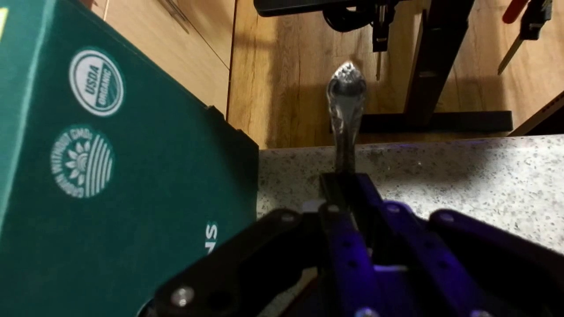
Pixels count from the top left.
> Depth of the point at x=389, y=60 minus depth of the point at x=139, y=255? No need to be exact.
Roughly 109 centimeters.
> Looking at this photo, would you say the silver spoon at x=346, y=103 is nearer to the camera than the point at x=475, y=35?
Yes.
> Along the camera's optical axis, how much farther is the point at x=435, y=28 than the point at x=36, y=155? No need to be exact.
Roughly 48 centimeters.
